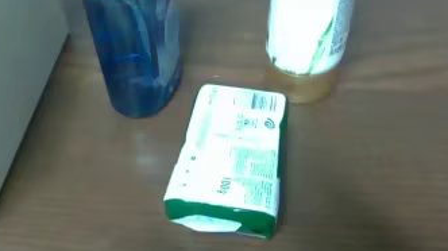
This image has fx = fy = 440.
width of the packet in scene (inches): 2.1
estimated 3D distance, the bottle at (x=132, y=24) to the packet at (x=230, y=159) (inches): 3.5
